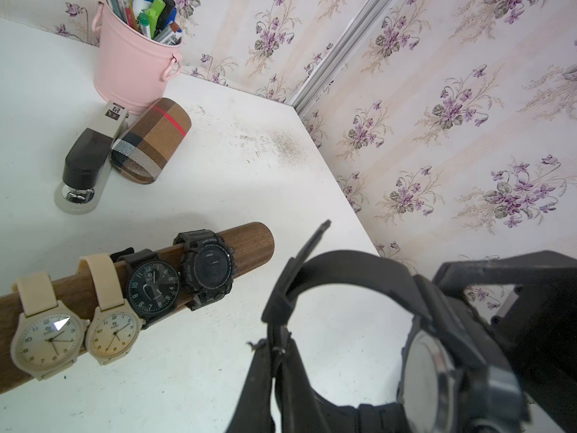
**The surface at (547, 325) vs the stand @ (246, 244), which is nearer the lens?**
the surface at (547, 325)

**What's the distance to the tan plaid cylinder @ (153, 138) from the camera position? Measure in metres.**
0.318 metres

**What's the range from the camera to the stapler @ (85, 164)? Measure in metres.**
0.224 metres

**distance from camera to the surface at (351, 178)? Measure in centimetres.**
74.9 centimetres

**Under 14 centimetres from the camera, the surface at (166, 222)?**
no

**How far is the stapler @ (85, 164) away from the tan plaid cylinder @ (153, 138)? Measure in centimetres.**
10.8 centimetres

